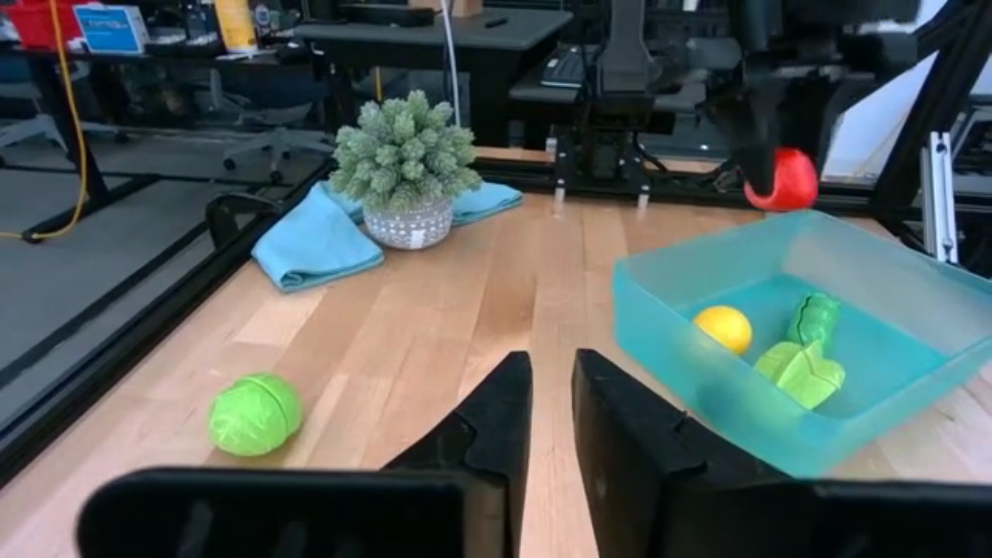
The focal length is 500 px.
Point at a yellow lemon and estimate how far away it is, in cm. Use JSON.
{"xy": [721, 320], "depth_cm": 37.5}
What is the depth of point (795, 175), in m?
0.34
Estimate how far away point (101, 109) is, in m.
3.33
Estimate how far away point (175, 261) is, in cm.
202.2
